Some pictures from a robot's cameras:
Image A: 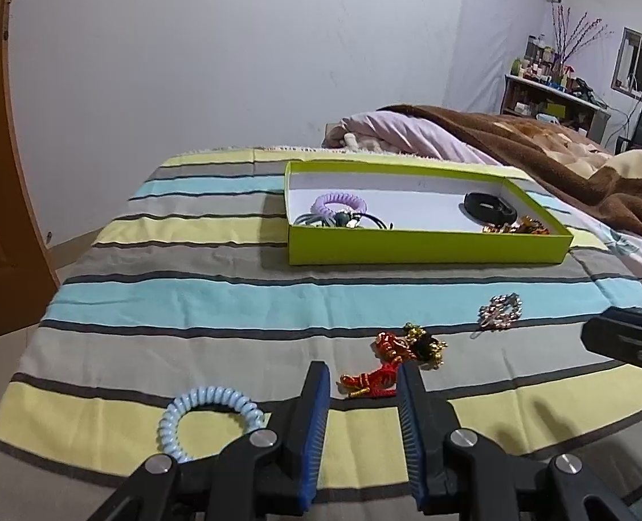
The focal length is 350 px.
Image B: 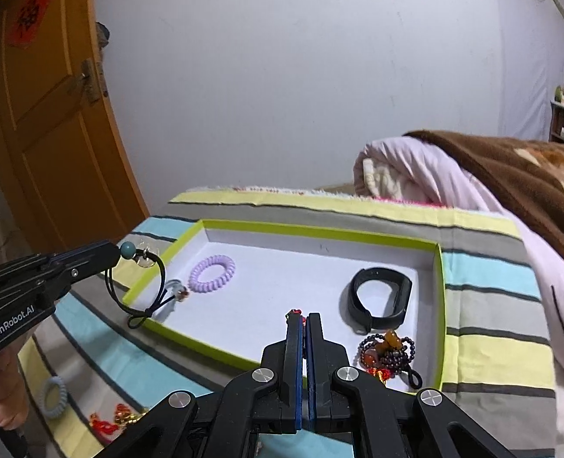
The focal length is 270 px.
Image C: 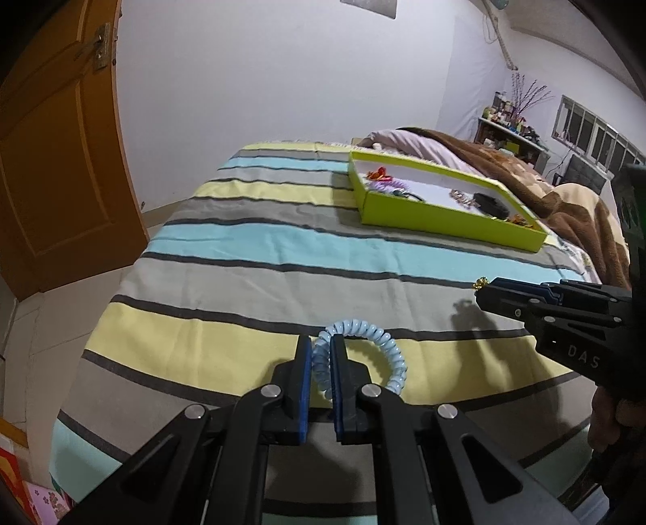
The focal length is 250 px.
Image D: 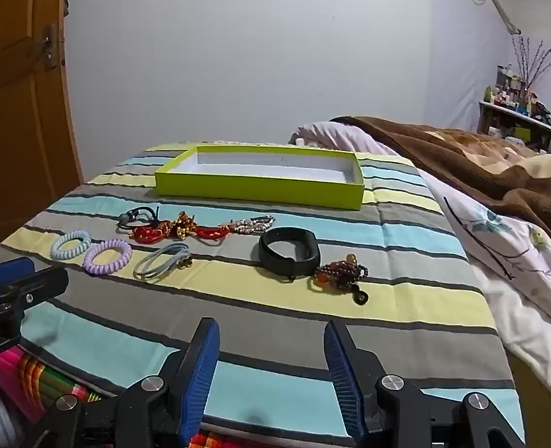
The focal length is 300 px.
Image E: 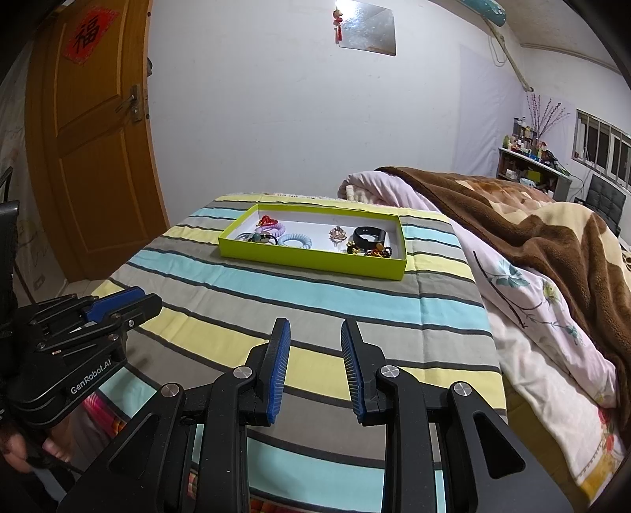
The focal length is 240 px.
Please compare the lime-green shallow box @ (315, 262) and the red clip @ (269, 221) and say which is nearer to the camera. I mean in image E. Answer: The lime-green shallow box.
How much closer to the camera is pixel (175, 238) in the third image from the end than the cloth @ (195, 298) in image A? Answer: 3.6 centimetres.
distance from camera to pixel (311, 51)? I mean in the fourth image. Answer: 137.0 centimetres.
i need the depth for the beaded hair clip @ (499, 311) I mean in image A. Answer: 23.4 centimetres.
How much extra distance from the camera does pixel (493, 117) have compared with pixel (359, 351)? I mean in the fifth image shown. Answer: 131.9 centimetres.
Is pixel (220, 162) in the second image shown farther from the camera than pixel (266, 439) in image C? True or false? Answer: True.
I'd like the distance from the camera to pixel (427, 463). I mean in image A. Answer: 6.8 centimetres.
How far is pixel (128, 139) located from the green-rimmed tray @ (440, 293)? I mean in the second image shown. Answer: 143.6 centimetres.
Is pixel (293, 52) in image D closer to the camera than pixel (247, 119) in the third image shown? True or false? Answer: False.
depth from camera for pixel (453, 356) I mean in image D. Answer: 16.6 centimetres.
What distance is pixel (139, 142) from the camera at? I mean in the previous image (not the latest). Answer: 133.4 centimetres.
